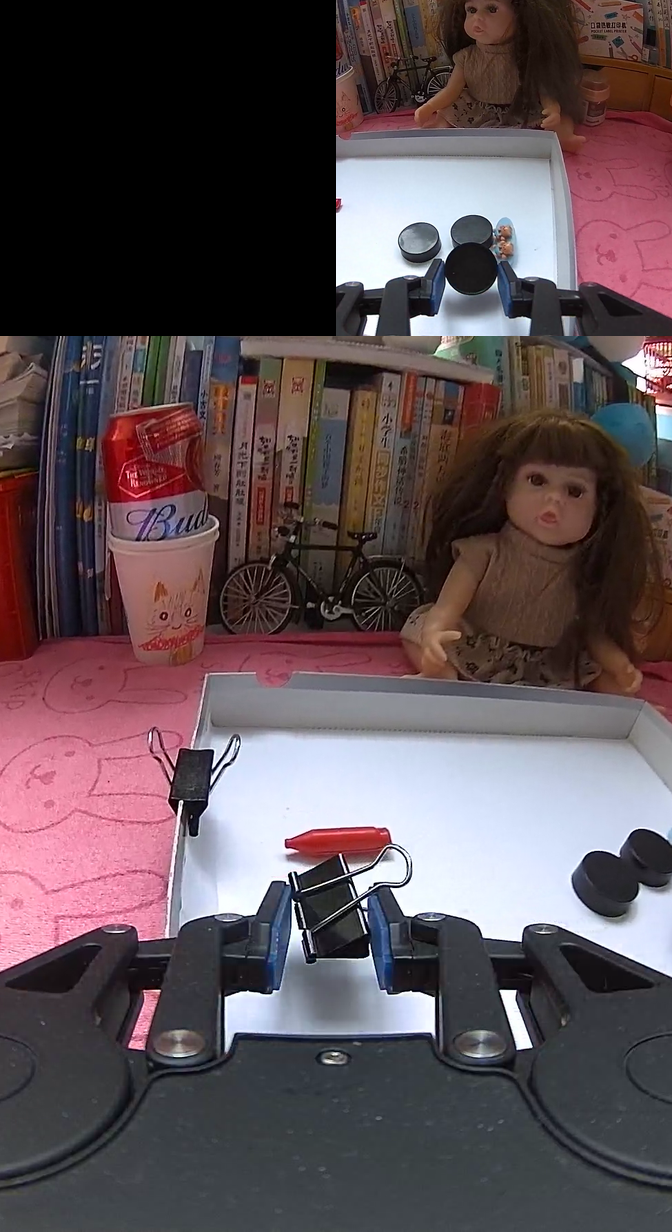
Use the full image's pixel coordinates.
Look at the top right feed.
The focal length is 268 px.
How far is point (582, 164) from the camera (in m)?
0.280
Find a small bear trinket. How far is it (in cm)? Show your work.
Position in the image: (504, 240)
Endpoints: (494, 239), (516, 241)
Size in pixels = √((516 − 494)² + (241 − 239)²) = 22 px
Actual size ≈ 1.6 cm
Depth = focal length × actual size / size in pixels = 268 × 1.6 / 22 = 19.5 cm
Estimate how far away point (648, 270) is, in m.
0.173
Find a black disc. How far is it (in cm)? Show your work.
Position in the image: (471, 267)
Endpoints: (471, 243), (471, 295)
Size in pixels = 295 − 243 = 52 px
Actual size ≈ 3.0 cm
Depth = focal length × actual size / size in pixels = 268 × 3.0 / 52 = 15.5 cm
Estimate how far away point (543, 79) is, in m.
0.282
